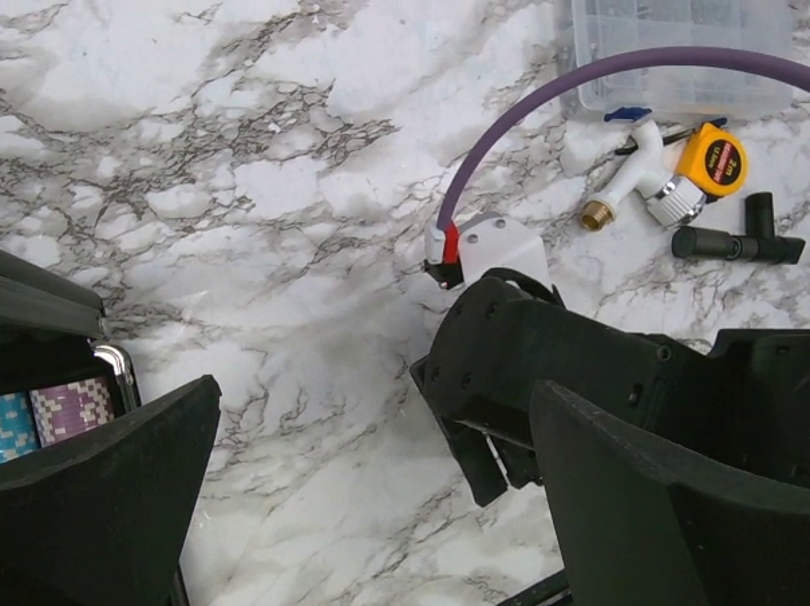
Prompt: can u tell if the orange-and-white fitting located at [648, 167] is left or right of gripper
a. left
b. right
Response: b

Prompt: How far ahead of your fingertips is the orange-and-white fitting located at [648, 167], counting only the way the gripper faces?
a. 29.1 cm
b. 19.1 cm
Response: a

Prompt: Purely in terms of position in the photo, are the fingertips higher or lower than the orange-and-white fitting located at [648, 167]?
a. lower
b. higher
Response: a

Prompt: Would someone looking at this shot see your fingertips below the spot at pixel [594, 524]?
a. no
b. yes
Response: a

